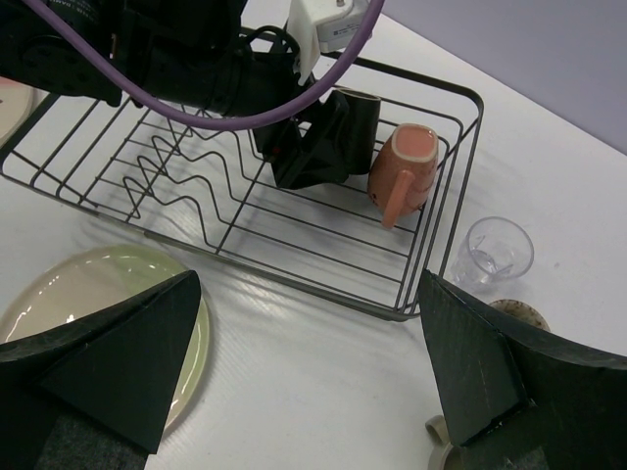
**Question:** If the gripper must move away from the pink mug, should it shift left or right in this view?
**Answer:** left

**Question:** Which half of the picture would contain the part of the rack at pixel <197, 190>, left or right, after a flip that keeps the left and right edges where they are?
**Answer:** left

**Question:** Coming at the pink mug from the side nearest the gripper: is that from the left or right in the image?
**Answer:** left

